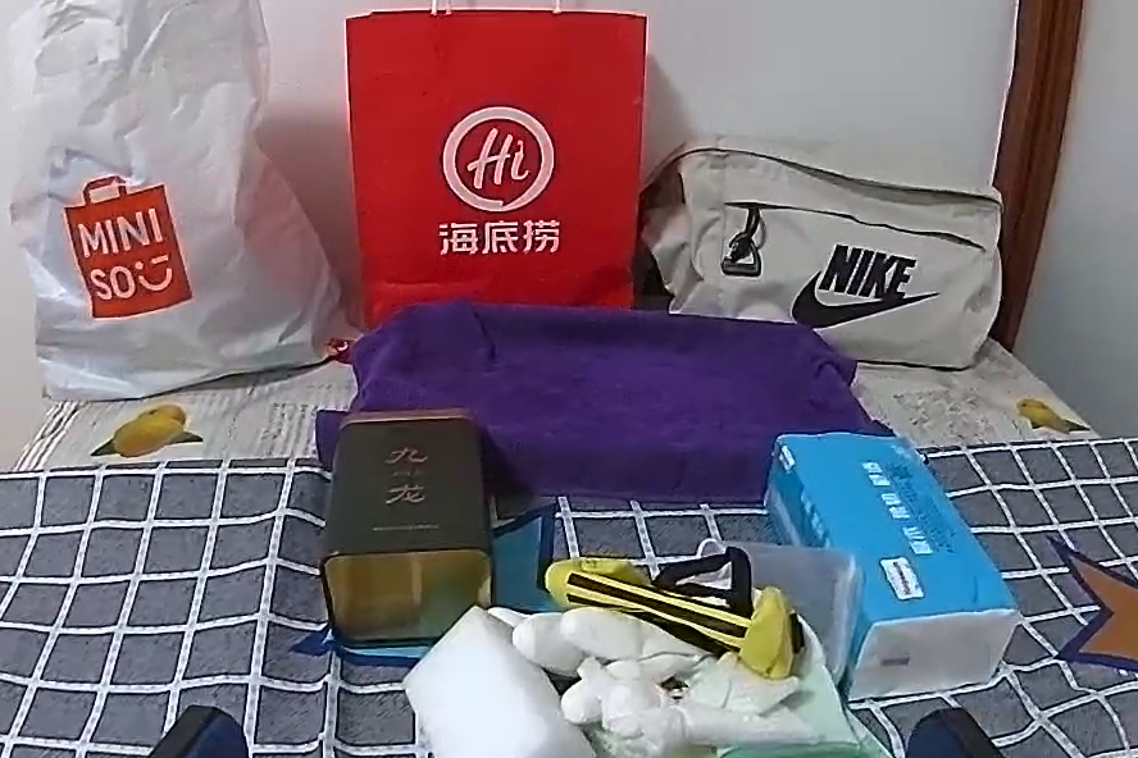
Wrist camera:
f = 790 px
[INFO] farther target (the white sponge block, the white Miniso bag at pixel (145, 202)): The white Miniso bag
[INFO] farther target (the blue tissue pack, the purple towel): The purple towel
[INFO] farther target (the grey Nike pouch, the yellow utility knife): The grey Nike pouch
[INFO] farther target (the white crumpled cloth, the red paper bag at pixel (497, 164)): The red paper bag
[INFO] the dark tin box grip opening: 0.078 m
